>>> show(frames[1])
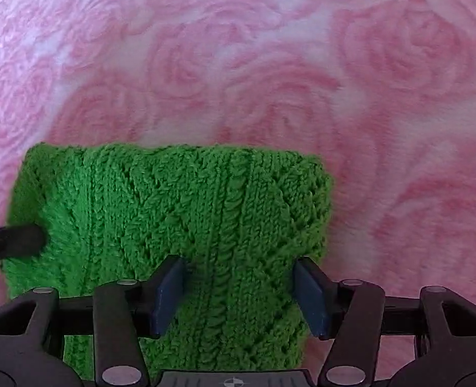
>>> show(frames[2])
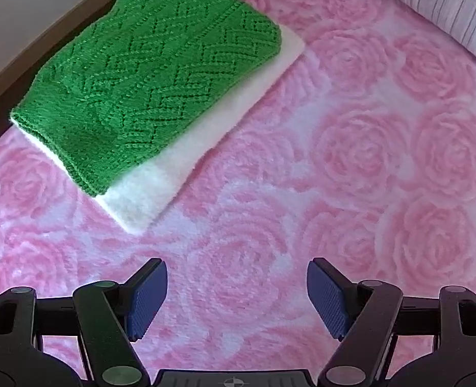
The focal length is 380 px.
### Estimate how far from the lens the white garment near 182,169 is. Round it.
~0.42 m

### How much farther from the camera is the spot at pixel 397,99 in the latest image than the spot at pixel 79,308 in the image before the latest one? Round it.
0.39 m

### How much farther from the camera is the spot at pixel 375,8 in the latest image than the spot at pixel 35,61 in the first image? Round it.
0.13 m

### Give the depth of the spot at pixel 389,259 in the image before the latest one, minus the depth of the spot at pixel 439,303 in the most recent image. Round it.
0.11 m

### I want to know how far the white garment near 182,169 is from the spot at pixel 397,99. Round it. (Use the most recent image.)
~0.30 m

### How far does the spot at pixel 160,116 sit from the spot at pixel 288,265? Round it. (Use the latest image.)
~0.21 m

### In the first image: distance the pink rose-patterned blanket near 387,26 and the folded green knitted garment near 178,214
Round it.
~0.20 m

